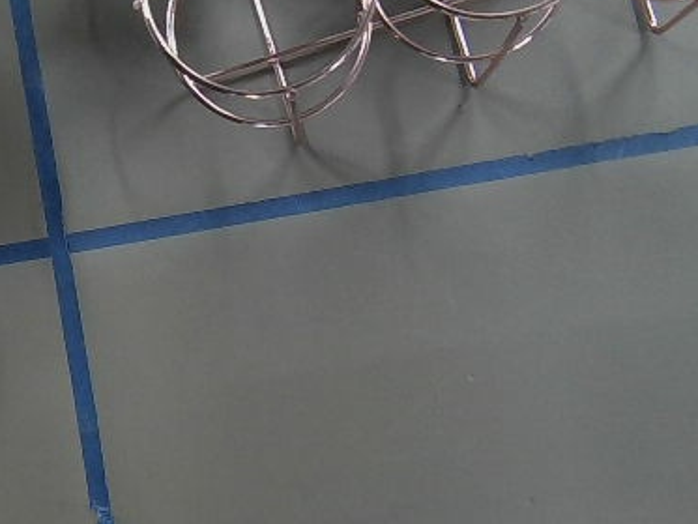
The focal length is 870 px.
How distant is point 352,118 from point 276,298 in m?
0.10

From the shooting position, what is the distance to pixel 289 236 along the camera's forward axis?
424 millimetres

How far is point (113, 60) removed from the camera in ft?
1.39

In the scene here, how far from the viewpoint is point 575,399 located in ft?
1.40

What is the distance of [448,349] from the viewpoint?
16.70 inches

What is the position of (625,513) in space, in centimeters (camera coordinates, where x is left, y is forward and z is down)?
(-13.0, 42.5, 11.9)

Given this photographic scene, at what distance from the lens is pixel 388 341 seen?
0.42m

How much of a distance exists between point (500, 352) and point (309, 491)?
113 millimetres

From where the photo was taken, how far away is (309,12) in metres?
0.43

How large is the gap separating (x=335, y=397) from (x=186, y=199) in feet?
0.40

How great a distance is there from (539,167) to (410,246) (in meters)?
0.07

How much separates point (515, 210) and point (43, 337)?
23.8 centimetres

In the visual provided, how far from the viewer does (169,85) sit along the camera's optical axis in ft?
1.39

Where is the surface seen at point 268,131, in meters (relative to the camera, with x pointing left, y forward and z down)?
(0.039, 0.425, -0.064)

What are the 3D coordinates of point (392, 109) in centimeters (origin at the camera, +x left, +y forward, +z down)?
(-2.0, 42.7, -7.4)

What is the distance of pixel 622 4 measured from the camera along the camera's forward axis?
43.1cm

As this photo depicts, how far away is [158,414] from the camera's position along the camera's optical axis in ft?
1.38

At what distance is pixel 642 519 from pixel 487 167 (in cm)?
18.2
